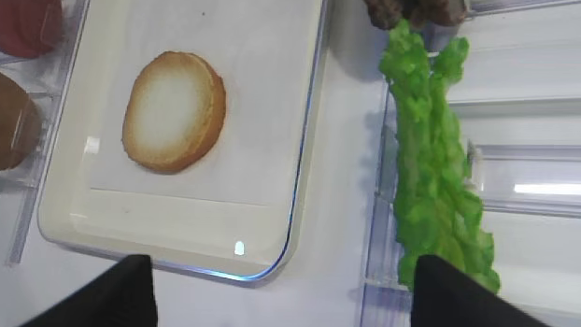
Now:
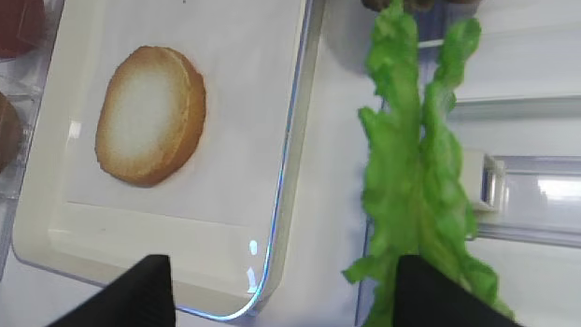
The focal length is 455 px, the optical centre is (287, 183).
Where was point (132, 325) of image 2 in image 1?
on the gripper
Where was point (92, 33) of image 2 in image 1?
[113, 37]
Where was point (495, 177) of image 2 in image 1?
[475, 161]
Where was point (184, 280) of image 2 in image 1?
[206, 253]
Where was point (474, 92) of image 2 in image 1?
[457, 96]
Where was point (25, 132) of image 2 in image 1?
[44, 126]
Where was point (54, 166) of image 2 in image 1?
[77, 157]
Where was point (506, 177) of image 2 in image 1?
[483, 162]
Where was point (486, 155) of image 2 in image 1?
[469, 143]
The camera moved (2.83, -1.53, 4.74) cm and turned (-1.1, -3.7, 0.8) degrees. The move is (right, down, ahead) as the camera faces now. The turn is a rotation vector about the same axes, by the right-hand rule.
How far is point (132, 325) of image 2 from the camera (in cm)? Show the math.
Match in image 1: it moves with the camera, so can't triangulate
Estimated depth ~ 9.3 cm
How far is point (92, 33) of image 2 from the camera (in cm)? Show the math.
Match in image 1: (113, 37)
Lens distortion: small
Without the rotation = (113, 37) rotated by (1.1, 3.7, -0.8) degrees = (143, 33)
Parallax in x = 143 - 92 = 51 px
Pixels from centre = 143 - 287 = -144 px
Depth = (focal length * move right - pixels from centre * move ahead) / parallax = (455 * 2.83 - (-144) * 4.74) / 51 = (1287.65 - (-682.56)) / 51 = 1970.21 / 51 = 38.6 cm
